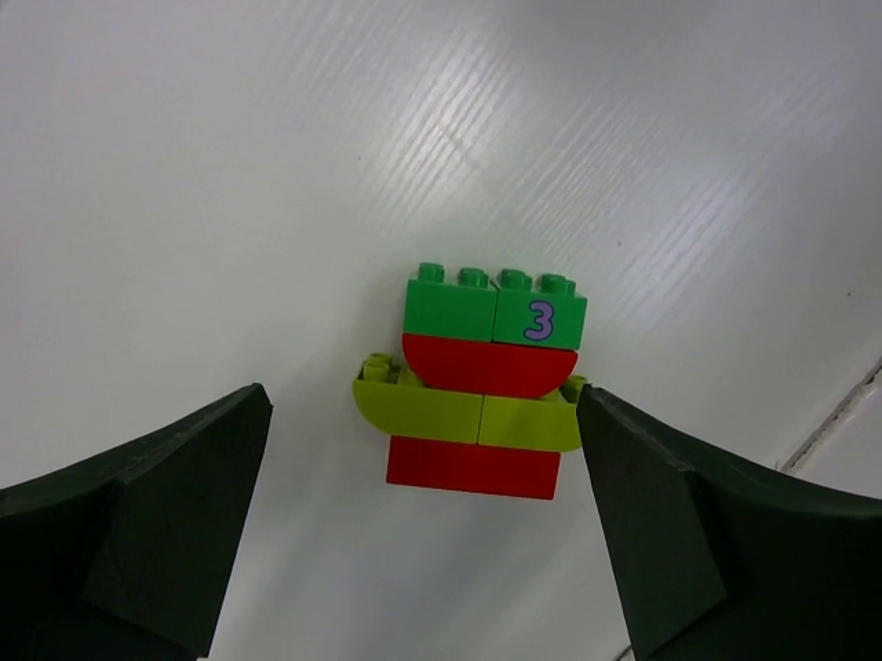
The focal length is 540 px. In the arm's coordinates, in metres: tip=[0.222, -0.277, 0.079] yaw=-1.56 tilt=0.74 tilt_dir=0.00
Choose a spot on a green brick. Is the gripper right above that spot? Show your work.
Green brick: pixel (443, 309)
Where the gripper would land: (425, 367)
Error right in the image: about 0.006 m
Error up in the image: about 0.020 m
Image right, in the arm's axes = (cos(yaw), sin(yaw)) = (cos(-1.56), sin(-1.56)) = (0.011, -1.000)
Image up, in the arm's axes = (-sin(yaw), cos(yaw)) = (1.000, 0.011)
Move = error right * image right + error up * image up = 0.006 * (0.011, -1.000) + 0.020 * (1.000, 0.011) = (0.020, -0.006) m
Target = tip + move = (0.222, -0.277) + (0.020, -0.006) = (0.242, -0.283) m
Distance to move = sqrt(0.020^2 + (-0.006)^2) = 0.021 m
Lined up (within 0.02 m)? 0.021 >= 0.02, so no
